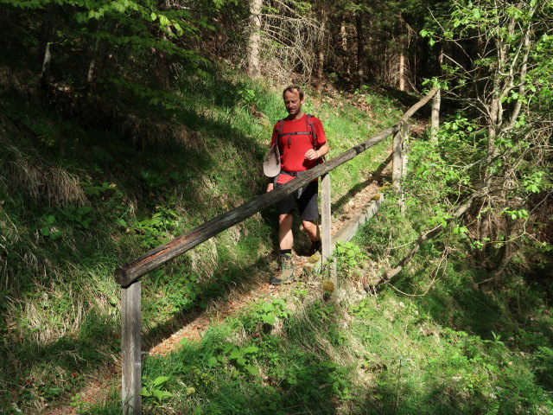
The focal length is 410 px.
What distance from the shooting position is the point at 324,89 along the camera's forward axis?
15.4 metres

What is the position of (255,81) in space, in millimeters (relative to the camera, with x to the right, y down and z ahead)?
(-493, -2927, 9602)

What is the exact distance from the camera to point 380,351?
4418 mm

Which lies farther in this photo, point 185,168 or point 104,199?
point 185,168

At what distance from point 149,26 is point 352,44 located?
1602 centimetres

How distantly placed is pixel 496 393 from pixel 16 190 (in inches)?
214

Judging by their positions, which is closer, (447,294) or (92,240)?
(92,240)

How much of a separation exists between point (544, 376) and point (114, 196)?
6.41 metres

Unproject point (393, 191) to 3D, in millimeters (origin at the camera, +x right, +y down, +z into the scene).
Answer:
(2078, -284, 7320)

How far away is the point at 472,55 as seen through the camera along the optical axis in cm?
1617

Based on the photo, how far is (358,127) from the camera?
12664 mm

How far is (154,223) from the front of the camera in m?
4.64

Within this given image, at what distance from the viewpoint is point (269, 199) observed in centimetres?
357

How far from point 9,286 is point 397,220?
5595 mm

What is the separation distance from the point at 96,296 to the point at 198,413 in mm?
1514

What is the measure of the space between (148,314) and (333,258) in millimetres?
2001

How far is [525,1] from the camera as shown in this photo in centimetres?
650

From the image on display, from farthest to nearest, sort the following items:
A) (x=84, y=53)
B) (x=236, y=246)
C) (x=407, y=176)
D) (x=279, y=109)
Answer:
(x=279, y=109) → (x=407, y=176) → (x=84, y=53) → (x=236, y=246)

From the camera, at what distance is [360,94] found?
1652 centimetres

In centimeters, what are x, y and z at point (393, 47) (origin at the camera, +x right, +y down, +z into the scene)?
(467, -639, 1644)

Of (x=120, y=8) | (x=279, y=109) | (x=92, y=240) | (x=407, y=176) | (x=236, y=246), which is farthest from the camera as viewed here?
(x=279, y=109)

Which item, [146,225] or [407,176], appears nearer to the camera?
[146,225]

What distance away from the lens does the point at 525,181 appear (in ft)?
16.3
